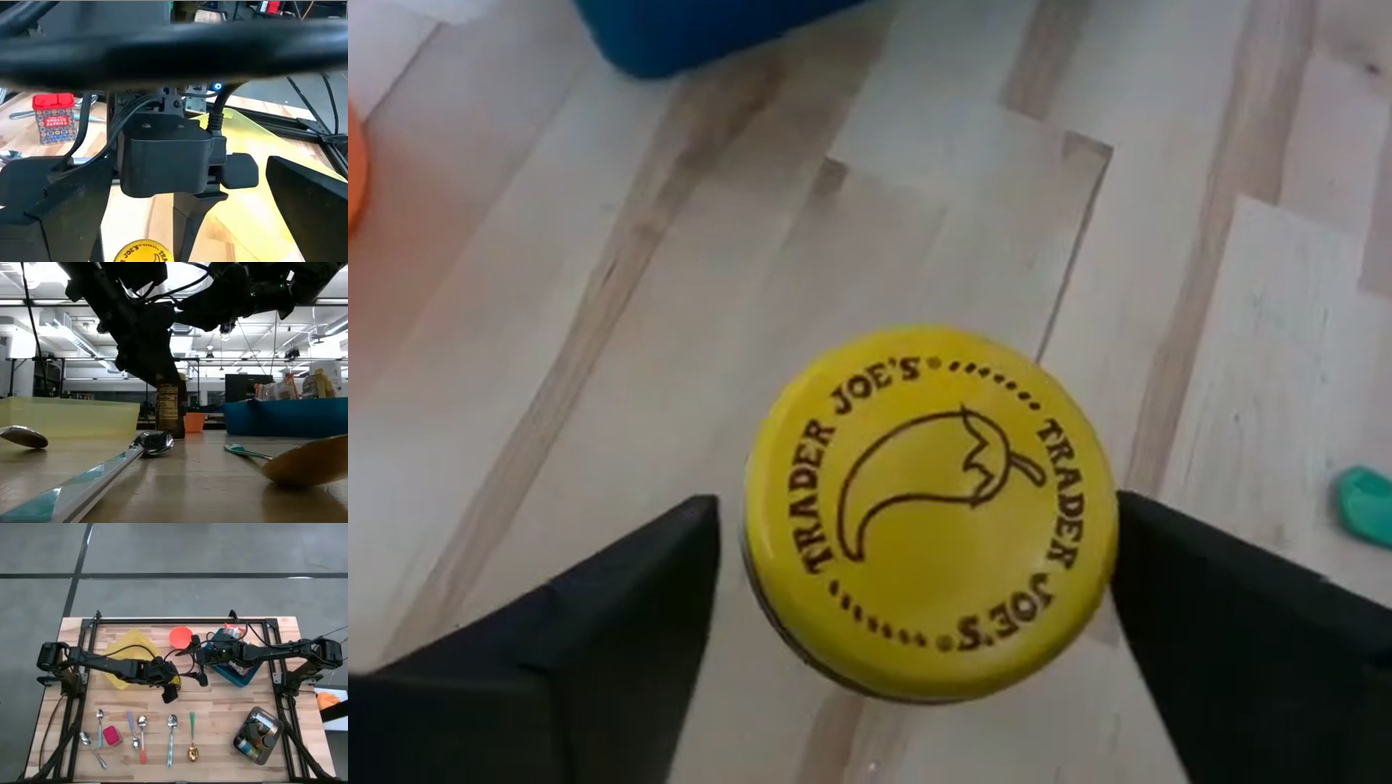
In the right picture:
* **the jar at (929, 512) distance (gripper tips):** 2.4 cm
